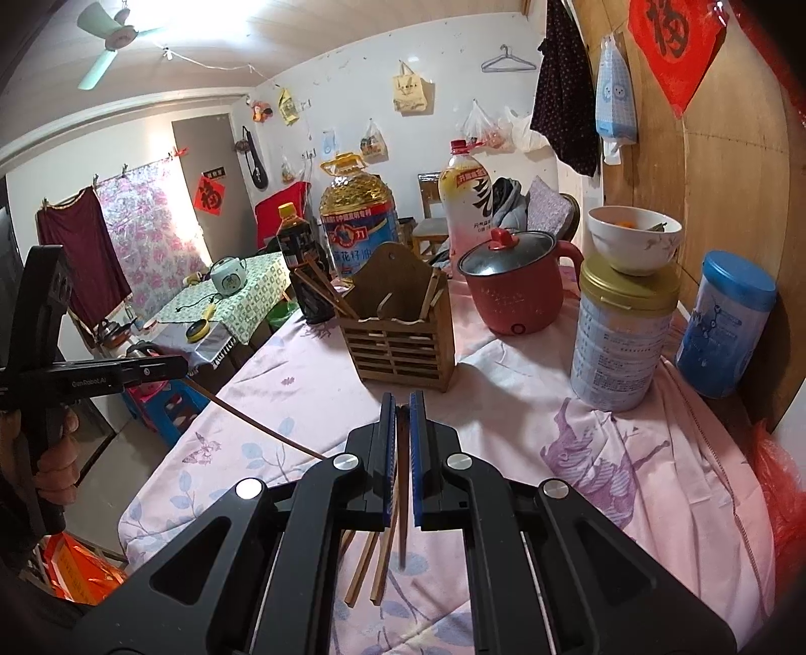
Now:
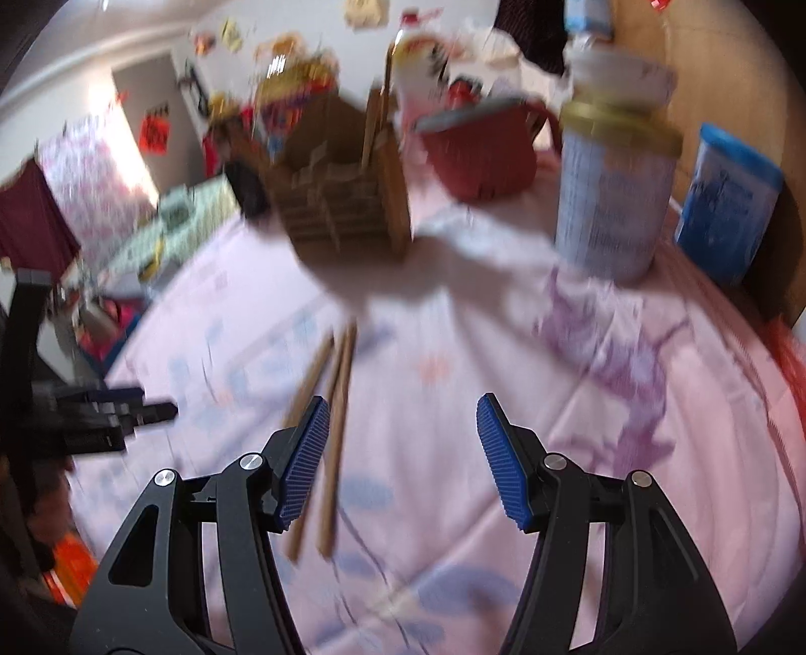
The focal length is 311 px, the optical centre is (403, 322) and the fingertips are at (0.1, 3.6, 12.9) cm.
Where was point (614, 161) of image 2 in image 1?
[617, 322]
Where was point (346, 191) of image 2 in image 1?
[406, 336]
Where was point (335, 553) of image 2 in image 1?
[382, 601]
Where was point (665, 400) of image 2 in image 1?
[633, 507]
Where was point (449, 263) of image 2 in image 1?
[483, 394]
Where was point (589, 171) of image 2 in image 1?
[598, 326]
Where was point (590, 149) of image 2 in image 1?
[599, 312]
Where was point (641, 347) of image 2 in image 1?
[623, 466]
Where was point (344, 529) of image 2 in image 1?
[390, 586]
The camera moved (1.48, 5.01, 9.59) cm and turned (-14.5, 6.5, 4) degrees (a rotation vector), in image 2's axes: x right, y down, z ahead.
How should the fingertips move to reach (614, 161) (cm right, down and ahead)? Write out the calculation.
Match in image 1: (617, 322)
Lens distortion: too large to triangulate
Depth ≈ 18.9 cm
Right of the camera ≈ 17.6 cm
Down from the camera ≈ -13.4 cm
Offset = (right, down, depth) − fingertips = (17.6, -13.4, 18.9) − (0.1, 3.6, 12.9) = (17.5, -17.0, 6.0) cm
If I closed now, would that point be between the fingertips? no
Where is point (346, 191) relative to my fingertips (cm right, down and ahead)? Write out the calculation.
Match in image 1: (406, 336)
Lens distortion: too large to triangulate
Depth ≈ 28.7 cm
Right of the camera ≈ -5.7 cm
Down from the camera ≈ -13.1 cm
Offset = (right, down, depth) − fingertips = (-5.7, -13.1, 28.7) − (0.1, 3.6, 12.9) = (-5.8, -16.7, 15.8) cm
If I closed now, would that point be between the fingertips? no
